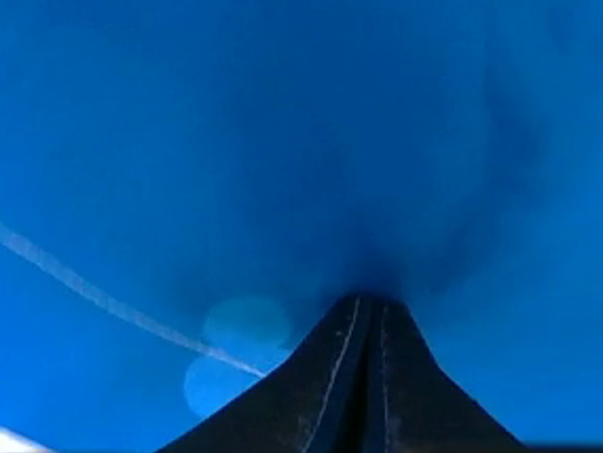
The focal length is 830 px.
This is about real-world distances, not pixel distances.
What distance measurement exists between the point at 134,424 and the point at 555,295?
0.09m

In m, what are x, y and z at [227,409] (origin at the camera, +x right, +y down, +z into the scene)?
(-0.008, 0.020, 0.094)

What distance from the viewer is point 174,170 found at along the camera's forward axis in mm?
131

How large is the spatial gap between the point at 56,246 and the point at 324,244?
4.4 centimetres

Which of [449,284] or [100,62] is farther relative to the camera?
[449,284]

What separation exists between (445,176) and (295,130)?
2.5 cm

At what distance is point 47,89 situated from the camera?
0.12 meters

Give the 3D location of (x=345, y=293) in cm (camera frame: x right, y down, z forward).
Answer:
(0.8, 1.2, 14.7)

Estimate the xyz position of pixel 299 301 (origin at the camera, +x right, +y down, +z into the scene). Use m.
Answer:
(0.000, 0.013, 0.148)

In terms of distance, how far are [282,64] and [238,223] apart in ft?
0.10

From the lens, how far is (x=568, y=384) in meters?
0.16

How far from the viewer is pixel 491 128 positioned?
0.12 metres

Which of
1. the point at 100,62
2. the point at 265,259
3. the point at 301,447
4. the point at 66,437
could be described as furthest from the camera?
the point at 66,437

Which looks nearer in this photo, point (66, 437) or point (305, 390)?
point (305, 390)

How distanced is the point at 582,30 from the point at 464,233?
4.0 centimetres

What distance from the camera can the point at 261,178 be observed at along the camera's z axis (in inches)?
5.20

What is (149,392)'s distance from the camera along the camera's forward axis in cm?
16.5

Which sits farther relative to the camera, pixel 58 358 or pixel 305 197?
pixel 58 358

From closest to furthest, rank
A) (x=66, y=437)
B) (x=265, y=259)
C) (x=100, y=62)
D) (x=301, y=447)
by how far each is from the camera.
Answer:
(x=301, y=447) → (x=100, y=62) → (x=265, y=259) → (x=66, y=437)

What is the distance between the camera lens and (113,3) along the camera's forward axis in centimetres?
11.5

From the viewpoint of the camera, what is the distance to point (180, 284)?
14.7cm

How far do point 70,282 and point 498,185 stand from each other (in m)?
0.07

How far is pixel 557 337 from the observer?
0.15 meters
